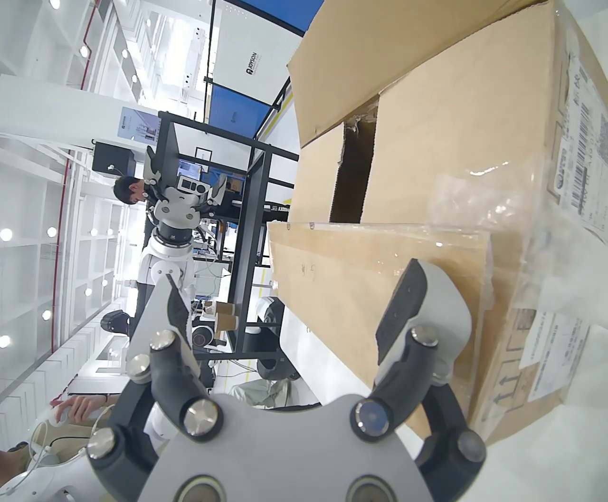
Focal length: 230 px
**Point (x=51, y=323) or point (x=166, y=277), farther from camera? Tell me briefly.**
Farther: point (x=51, y=323)

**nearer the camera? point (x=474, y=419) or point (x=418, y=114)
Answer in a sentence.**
Point (x=474, y=419) is in front.

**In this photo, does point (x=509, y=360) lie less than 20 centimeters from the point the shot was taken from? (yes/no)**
yes

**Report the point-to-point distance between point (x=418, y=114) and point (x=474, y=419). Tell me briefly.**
roughly 18.3 centimeters

